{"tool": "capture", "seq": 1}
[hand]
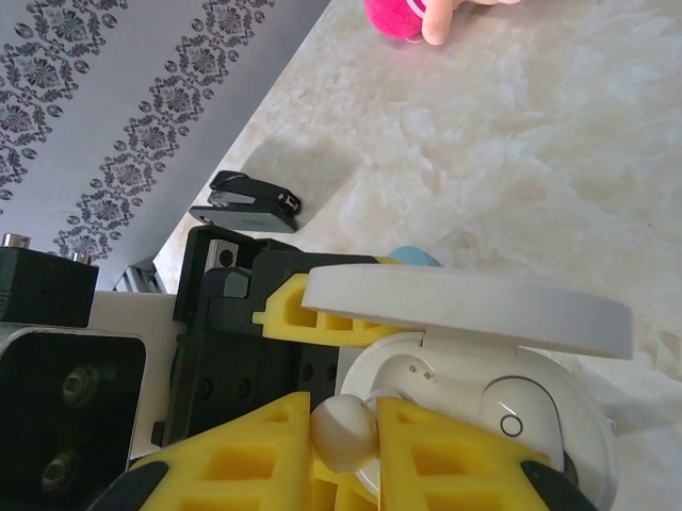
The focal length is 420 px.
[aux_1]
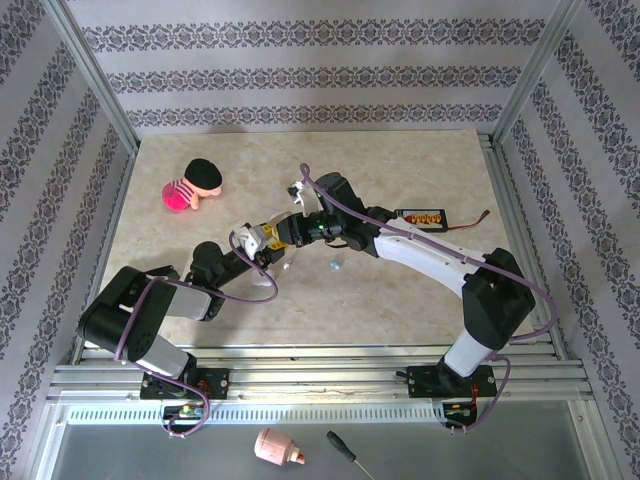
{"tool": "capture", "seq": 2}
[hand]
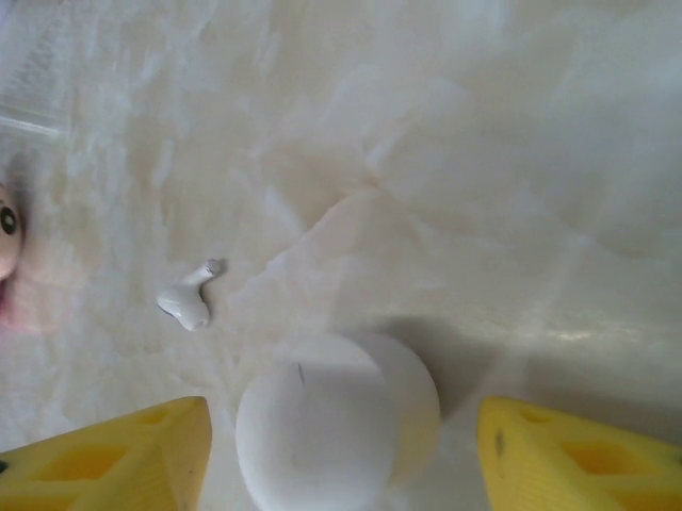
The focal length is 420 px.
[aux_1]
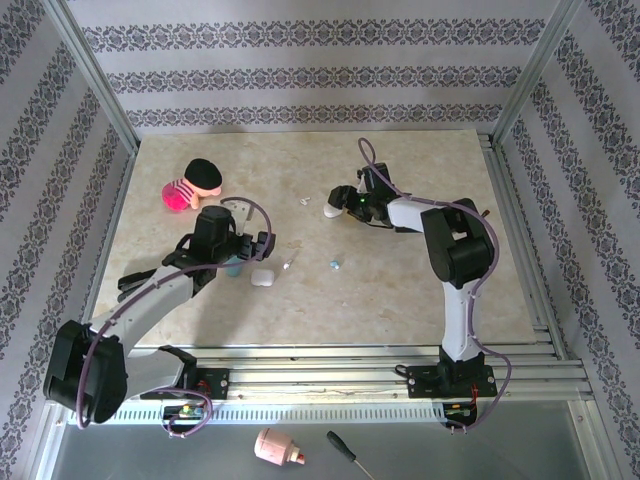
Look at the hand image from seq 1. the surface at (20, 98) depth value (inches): 17.9
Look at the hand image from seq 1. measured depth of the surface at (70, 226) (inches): 21.7
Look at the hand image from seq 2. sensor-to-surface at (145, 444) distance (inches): 2.7
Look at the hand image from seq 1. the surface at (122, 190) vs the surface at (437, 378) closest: surface at (437, 378)
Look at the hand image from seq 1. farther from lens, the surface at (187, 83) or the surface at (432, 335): surface at (187, 83)
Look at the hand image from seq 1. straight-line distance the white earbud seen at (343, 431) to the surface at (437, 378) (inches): 1.1
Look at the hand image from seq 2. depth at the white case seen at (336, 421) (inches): 3.6
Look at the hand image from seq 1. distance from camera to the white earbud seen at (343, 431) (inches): 3.0
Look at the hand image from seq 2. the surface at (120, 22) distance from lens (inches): 9.5
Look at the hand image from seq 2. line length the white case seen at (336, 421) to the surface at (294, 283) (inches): 2.4
